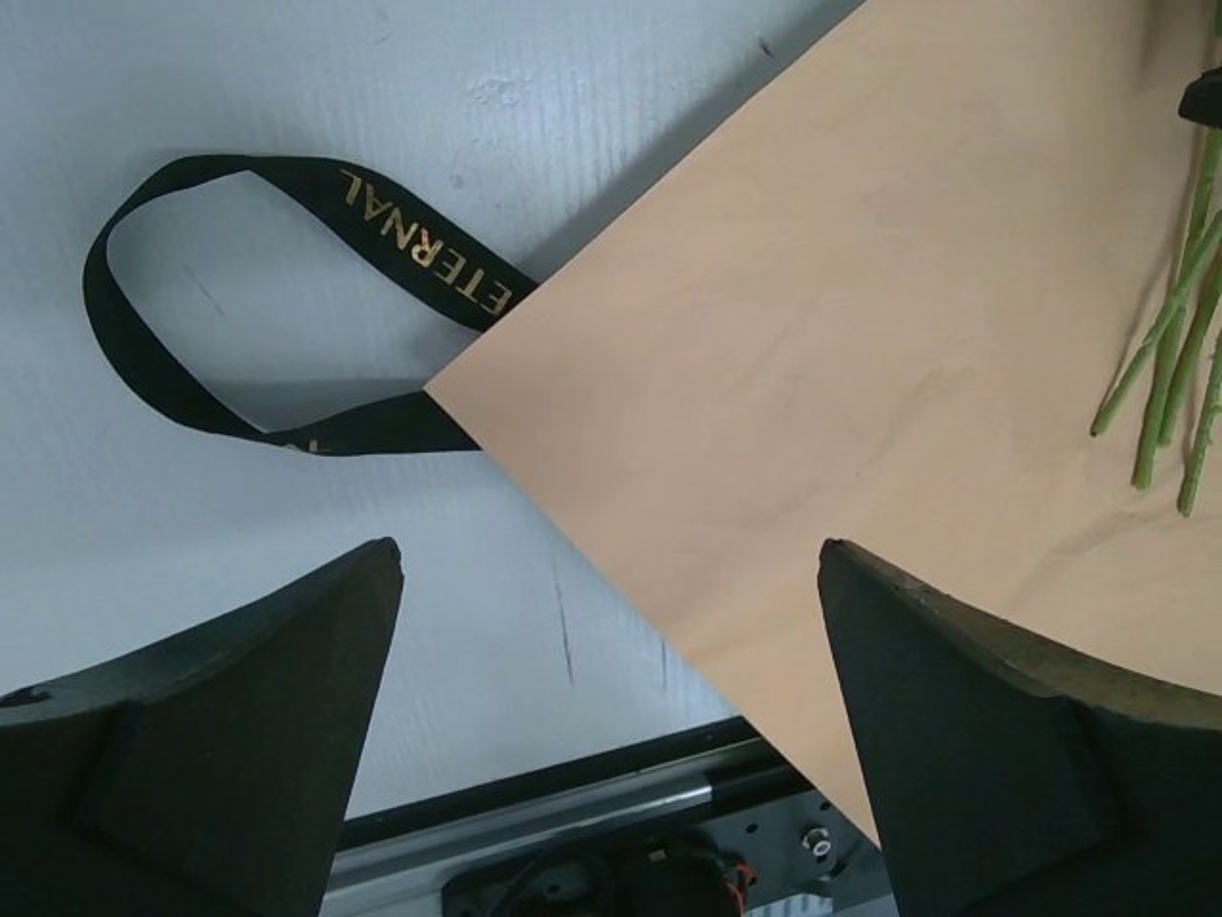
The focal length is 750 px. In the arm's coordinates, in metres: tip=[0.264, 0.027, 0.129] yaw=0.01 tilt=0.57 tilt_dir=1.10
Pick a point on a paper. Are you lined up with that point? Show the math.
Paper: pixel (860, 325)
Spot straight below the gripper: (518, 402)
Gap right in the picture ≈ 0.127 m
Gap up in the picture ≈ 0.018 m
Picture right, in the arm's axes = (cos(yaw), sin(yaw)) = (cos(0.01), sin(0.01)) = (1.000, 0.010)
Picture up, in the arm's axes = (-sin(yaw), cos(yaw)) = (-0.010, 1.000)
Move = gap right × picture right + gap up × picture up = 0.127 × (1.000, 0.010) + 0.018 × (-0.010, 1.000) = (0.127, 0.019) m
Target = tip + move = (0.264, 0.027) + (0.127, 0.019) = (0.391, 0.046) m
Length of the move = √(0.127² + 0.019²) = 0.128 m
Lined up (within 0.02 m)? 0.128 ≥ 0.02, so no
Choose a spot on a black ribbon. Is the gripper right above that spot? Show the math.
Black ribbon: pixel (451, 272)
Spot straight below the gripper: (518, 402)
Gap right in the picture ≈ -0.018 m
Gap up in the picture ≈ 0.042 m
Picture right, in the arm's axes = (cos(yaw), sin(yaw)) = (cos(0.01), sin(0.01)) = (1.000, 0.010)
Picture up, in the arm's axes = (-sin(yaw), cos(yaw)) = (-0.010, 1.000)
Move = gap right × picture right + gap up × picture up = -0.018 × (1.000, 0.010) + 0.042 × (-0.010, 1.000) = (-0.018, 0.042) m
Target = tip + move = (0.264, 0.027) + (-0.018, 0.042) = (0.246, 0.069) m
Length of the move = √((-0.018)² + 0.042²) = 0.046 m
Lined up (within 0.02 m)? 0.046 ≥ 0.02, so no
